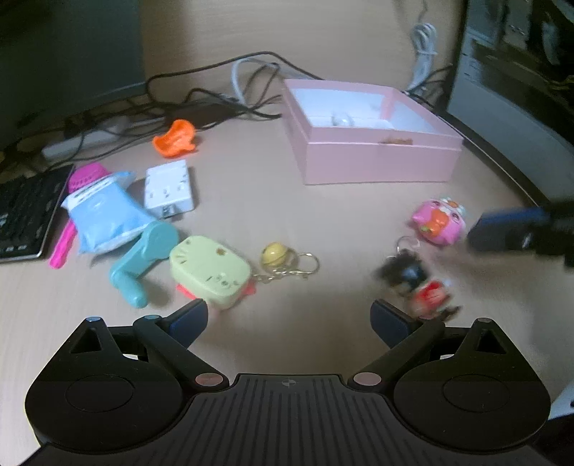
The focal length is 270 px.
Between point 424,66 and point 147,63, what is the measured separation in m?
0.530

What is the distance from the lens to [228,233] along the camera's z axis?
23.4cm

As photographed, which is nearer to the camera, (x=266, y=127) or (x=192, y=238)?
(x=192, y=238)

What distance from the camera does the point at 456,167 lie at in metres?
0.348

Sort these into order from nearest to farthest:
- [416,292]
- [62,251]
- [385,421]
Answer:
[385,421] → [416,292] → [62,251]

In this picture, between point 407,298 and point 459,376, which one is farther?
point 407,298

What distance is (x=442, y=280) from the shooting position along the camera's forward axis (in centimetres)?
20.4

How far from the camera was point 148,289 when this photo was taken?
0.188 meters

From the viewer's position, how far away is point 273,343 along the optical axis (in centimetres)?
16.6

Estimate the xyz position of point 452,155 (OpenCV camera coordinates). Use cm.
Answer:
(20.3, -9.9, 27.9)

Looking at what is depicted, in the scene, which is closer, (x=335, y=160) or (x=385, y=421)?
(x=385, y=421)

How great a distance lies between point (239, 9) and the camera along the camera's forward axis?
323 millimetres

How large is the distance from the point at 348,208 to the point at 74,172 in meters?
0.338

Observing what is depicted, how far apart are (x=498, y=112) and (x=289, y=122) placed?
354 mm

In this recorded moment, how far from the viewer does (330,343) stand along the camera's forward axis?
6.58 inches

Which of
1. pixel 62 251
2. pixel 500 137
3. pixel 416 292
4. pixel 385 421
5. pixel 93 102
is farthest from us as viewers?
pixel 500 137

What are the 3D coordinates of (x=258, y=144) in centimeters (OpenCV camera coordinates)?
(-4.1, -12.2, 34.9)

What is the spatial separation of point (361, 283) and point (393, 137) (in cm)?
16.0

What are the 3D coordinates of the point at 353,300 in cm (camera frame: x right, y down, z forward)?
(4.8, 4.9, 19.0)

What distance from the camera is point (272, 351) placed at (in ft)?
0.531

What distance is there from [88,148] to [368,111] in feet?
1.639

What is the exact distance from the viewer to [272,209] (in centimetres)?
25.8

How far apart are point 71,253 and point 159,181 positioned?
0.123 meters
